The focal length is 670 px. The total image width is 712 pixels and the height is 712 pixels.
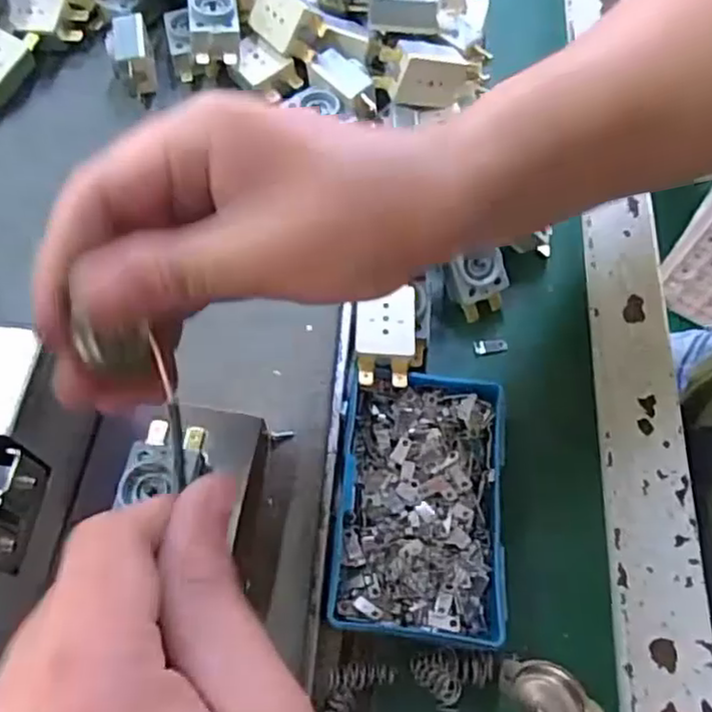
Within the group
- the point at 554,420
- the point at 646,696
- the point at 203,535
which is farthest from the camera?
the point at 554,420

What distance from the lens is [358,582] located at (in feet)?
0.930

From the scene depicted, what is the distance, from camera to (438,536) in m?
0.299

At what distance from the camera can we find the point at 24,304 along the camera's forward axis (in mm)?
328

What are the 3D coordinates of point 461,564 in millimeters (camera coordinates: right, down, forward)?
(45, 90, 293)

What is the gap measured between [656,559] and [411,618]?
0.114 metres

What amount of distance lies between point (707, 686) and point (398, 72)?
314mm

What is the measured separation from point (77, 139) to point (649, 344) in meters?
0.330

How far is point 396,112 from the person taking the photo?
36.6cm

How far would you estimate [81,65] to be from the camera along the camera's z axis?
39.1cm

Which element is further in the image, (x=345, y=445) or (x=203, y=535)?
(x=345, y=445)

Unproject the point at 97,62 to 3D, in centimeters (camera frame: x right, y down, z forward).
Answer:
(-15.6, -17.7, 39.1)

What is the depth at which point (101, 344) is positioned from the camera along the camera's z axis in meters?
0.179

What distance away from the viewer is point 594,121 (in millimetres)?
236

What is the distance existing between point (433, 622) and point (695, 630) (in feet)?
0.366

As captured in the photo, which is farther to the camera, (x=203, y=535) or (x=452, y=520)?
(x=452, y=520)

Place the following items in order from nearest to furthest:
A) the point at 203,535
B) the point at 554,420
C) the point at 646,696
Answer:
the point at 203,535 < the point at 646,696 < the point at 554,420

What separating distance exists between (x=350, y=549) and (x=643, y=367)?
0.577 ft

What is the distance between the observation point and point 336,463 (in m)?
0.300

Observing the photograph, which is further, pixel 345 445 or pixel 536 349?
pixel 536 349

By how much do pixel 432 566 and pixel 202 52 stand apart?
0.943 ft

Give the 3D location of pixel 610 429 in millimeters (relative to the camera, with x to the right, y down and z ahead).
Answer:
(122, 35, 332)

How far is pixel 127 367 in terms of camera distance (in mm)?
187
